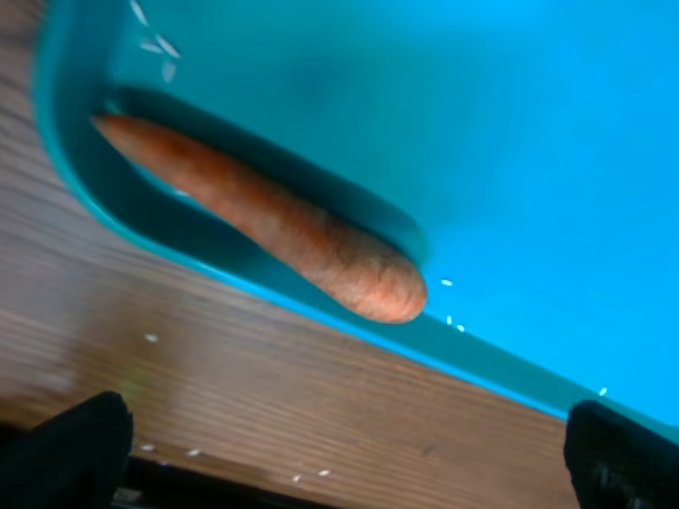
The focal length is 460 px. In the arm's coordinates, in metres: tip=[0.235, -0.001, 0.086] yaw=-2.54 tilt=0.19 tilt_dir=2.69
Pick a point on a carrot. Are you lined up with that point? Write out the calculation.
Carrot: at (337, 255)
Where the gripper would land: (326, 219)
Offset right in the picture ≈ 0.003 m
Offset up in the picture ≈ -0.011 m
Picture right, in the arm's axes = (cos(yaw), sin(yaw)) = (cos(-2.54), sin(-2.54)) = (-0.824, -0.566)
Picture up, in the arm's axes = (-sin(yaw), cos(yaw)) = (0.566, -0.824)
Move = offset right * picture right + offset up * picture up = 0.003 * (-0.824, -0.566) + (-0.011) * (0.566, -0.824) = (-0.009, 0.007) m
New position = tip + move = (0.235, -0.001) + (-0.009, 0.007) = (0.226, 0.006) m
Length of the move = sqrt((-0.009)^2 + 0.007^2) = 0.011 m
Lined up (within 0.02 m)? 0.011 < 0.02, so yes
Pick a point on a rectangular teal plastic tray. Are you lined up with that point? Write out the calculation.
Rectangular teal plastic tray: at (550, 139)
Where the gripper would land: (326, 219)
Offset right in the picture ≈ 0.082 m
Offset up in the picture ≈ 0.022 m
Picture right, in the arm's axes = (cos(yaw), sin(yaw)) = (cos(-2.54), sin(-2.54)) = (-0.824, -0.566)
Picture up, in the arm's axes = (-sin(yaw), cos(yaw)) = (0.566, -0.824)
Move = offset right * picture right + offset up * picture up = 0.082 * (-0.824, -0.566) + 0.022 * (0.566, -0.824) = (-0.055, -0.065) m
New position = tip + move = (0.235, -0.001) + (-0.055, -0.065) = (0.180, -0.066) m
Length of the move = sqrt((-0.055)^2 + (-0.065)^2) = 0.085 m
Lined up (within 0.02 m)? 0.085 >= 0.02, so no
